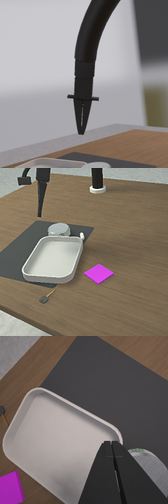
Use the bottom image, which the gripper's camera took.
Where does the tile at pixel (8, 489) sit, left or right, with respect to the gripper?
left
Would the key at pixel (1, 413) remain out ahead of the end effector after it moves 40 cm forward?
nope
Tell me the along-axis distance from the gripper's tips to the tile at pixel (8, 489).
around 11.0 cm
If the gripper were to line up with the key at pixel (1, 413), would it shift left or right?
left
